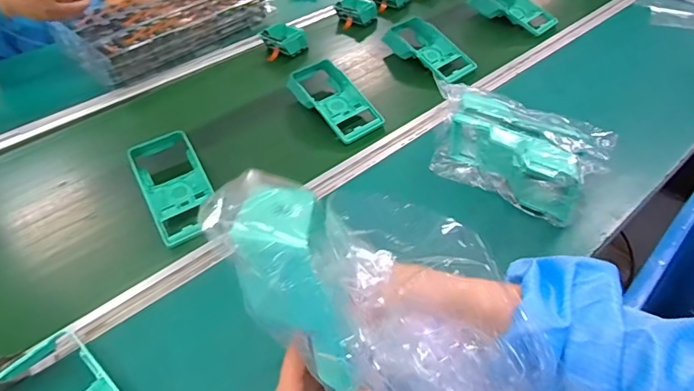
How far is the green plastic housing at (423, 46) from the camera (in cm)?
89.2
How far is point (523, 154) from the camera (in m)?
0.59
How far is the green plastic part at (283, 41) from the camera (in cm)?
95.1
